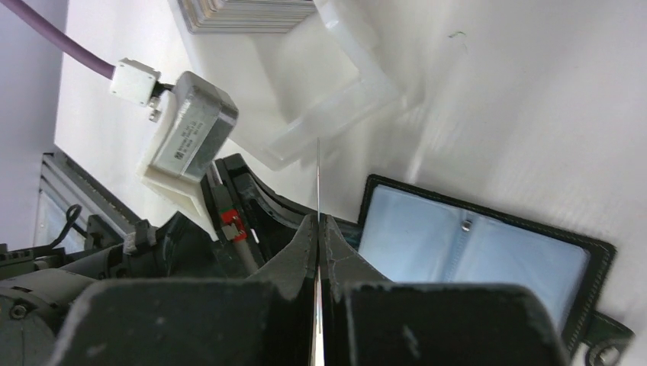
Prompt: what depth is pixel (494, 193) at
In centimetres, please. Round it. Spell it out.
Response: Twenty-two centimetres

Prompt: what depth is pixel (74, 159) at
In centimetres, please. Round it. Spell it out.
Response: Fifty-four centimetres

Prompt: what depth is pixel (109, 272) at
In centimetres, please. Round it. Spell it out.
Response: Eighteen centimetres

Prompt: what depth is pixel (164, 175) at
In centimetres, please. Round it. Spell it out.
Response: Fifteen centimetres

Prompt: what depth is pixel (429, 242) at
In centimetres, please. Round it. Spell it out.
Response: Twenty-four centimetres

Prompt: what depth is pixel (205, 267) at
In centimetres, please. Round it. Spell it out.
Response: Eighteen centimetres

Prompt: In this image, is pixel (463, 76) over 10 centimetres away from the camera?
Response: Yes

